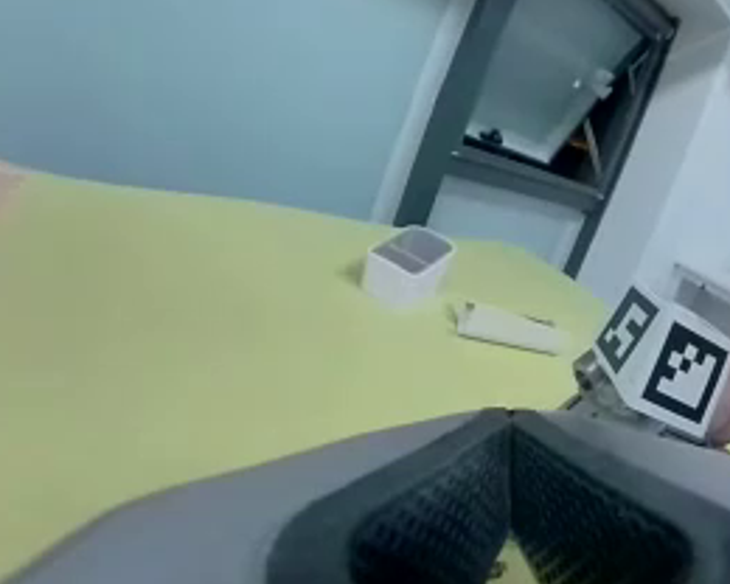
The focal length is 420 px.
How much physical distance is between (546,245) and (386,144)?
35.21 inches

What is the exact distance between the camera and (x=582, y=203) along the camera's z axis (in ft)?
5.22

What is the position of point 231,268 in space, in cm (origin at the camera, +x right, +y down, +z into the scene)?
(-18.0, -2.9, 59.5)

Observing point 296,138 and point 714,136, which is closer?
point 296,138

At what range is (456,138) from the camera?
116.7 cm

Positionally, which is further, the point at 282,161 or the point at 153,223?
the point at 282,161

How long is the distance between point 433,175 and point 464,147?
136 millimetres

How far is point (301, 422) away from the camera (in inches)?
15.48

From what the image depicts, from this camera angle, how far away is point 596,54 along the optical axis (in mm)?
1372

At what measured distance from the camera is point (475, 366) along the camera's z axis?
1.764 feet

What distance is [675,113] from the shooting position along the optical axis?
126.2 cm

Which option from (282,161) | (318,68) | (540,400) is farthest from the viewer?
(282,161)

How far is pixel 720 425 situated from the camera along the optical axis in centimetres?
22.5

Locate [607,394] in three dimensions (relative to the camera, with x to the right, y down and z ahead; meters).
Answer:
(0.156, 0.076, 0.254)

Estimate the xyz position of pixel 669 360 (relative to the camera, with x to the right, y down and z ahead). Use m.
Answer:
(0.174, 0.049, 0.209)

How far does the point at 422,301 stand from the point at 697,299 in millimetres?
1895

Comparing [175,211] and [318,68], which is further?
[318,68]

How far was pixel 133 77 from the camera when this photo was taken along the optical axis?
92.8cm

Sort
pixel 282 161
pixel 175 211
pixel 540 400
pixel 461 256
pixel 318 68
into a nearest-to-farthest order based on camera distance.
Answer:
pixel 540 400 → pixel 175 211 → pixel 461 256 → pixel 318 68 → pixel 282 161

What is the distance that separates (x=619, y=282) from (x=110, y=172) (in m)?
1.78

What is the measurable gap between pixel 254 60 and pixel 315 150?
29.4cm

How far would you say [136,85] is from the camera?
0.94 meters

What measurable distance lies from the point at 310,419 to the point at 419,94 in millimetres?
1040
